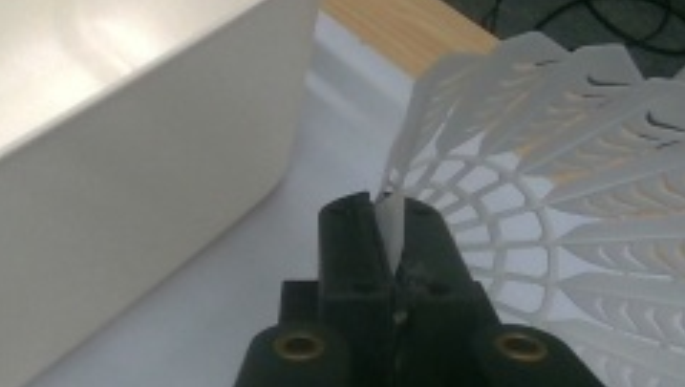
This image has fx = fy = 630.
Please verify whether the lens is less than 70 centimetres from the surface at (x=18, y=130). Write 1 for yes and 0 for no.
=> 1
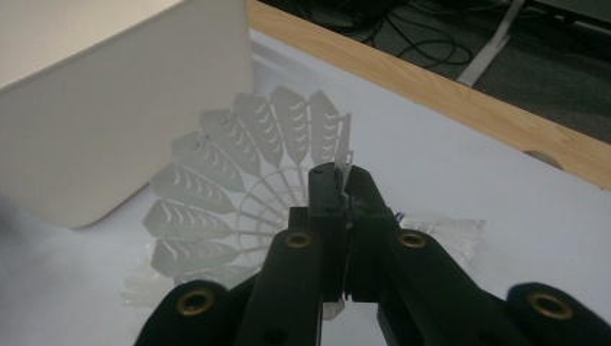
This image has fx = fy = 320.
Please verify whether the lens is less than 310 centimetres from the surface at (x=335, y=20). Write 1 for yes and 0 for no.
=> 1
